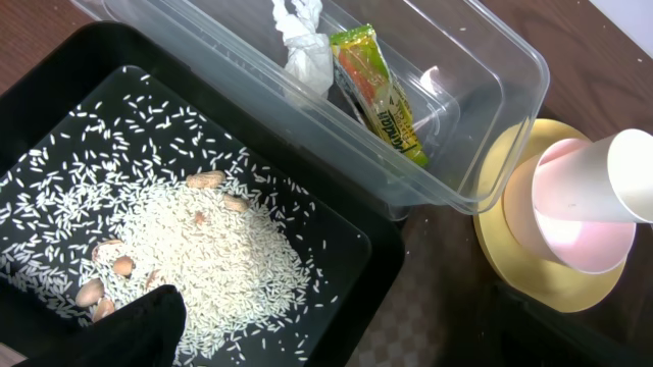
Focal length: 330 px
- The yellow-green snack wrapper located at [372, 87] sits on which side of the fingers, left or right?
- right
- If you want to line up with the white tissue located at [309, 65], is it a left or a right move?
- left
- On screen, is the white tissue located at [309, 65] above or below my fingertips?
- above
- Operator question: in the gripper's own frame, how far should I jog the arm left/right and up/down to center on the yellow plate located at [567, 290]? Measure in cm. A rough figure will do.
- right by 23 centimeters and down by 16 centimeters
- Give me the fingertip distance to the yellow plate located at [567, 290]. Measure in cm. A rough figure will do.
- around 32 centimeters
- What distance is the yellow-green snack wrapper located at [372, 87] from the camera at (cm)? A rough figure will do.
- around 28 centimeters
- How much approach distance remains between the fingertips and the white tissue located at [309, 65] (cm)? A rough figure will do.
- around 20 centimeters
